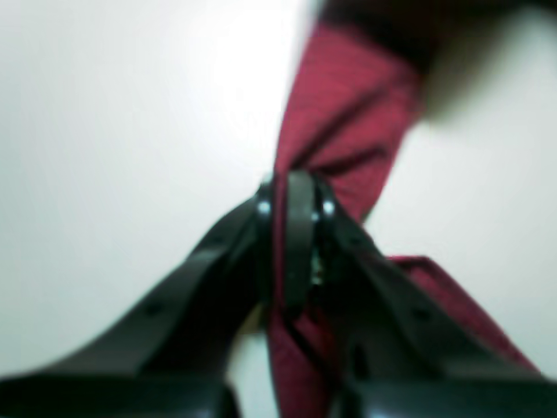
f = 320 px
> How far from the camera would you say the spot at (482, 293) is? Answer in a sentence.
The camera is 11.0 centimetres from the spot at (482, 293).
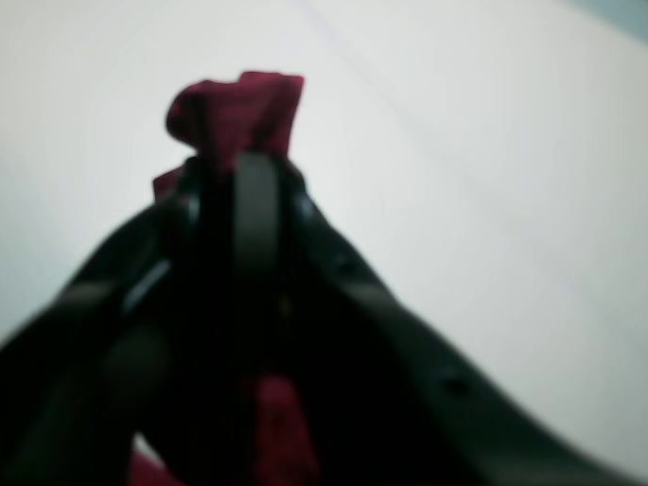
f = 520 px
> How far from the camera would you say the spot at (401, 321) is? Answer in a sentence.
The camera is 7.7 centimetres from the spot at (401, 321).
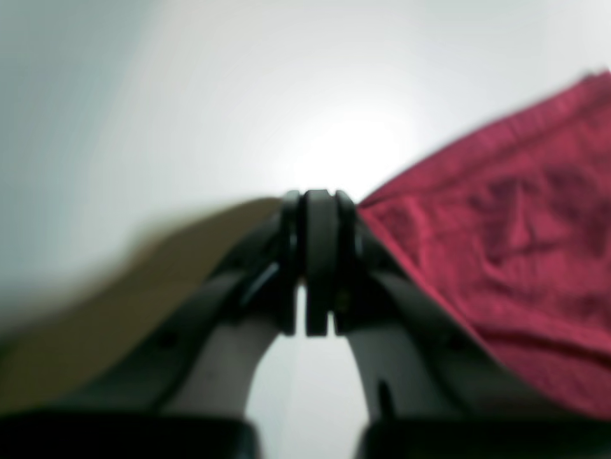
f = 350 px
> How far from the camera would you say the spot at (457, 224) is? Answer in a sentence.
The camera is 16.8 centimetres from the spot at (457, 224).
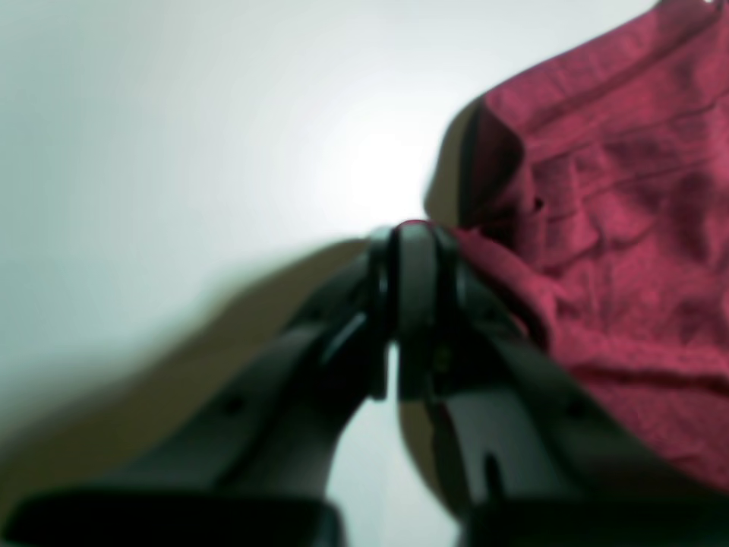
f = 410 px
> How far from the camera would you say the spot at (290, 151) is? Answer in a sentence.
The camera is 10.9 centimetres from the spot at (290, 151).
